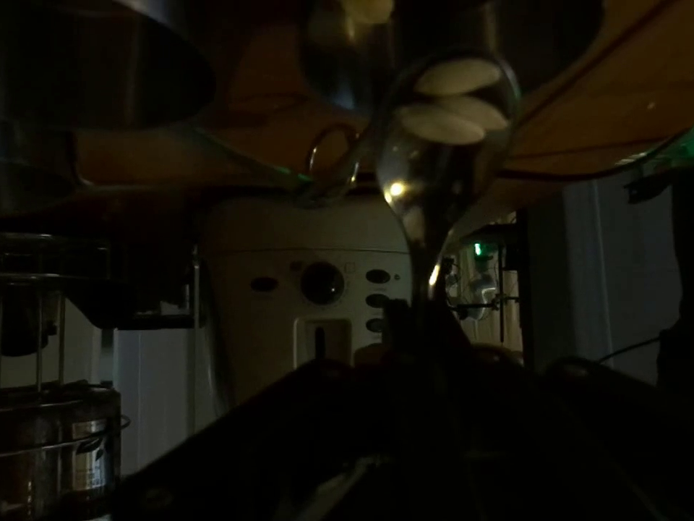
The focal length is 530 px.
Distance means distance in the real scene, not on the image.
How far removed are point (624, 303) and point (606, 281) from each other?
0.108 meters

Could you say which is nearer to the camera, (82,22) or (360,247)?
(82,22)

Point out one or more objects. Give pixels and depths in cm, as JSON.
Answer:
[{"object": "round polished metal cup", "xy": [544, 35], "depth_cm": 11.4}, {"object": "brown wooden counter", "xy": [674, 87], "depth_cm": 19.6}, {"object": "shiny metal spoon", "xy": [429, 178], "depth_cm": 13.9}]

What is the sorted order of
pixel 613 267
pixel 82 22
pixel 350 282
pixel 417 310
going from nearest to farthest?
pixel 82 22 < pixel 417 310 < pixel 350 282 < pixel 613 267

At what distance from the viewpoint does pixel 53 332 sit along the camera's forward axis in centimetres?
52.2

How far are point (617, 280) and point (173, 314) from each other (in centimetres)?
194.3

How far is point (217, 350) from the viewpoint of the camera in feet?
1.123

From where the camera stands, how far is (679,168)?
0.610 metres

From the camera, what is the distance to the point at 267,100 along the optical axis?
201 millimetres

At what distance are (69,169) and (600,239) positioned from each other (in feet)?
7.388

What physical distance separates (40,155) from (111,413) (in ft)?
1.131

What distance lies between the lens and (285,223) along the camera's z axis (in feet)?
1.033

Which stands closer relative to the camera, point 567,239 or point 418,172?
point 418,172

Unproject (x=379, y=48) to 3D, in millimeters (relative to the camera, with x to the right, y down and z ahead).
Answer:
(8, -54, 136)

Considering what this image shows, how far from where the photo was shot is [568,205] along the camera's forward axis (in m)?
2.224

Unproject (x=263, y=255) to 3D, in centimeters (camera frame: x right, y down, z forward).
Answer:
(-5.0, -0.3, 31.4)

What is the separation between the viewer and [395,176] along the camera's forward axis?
0.142m

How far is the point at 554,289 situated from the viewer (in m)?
2.300
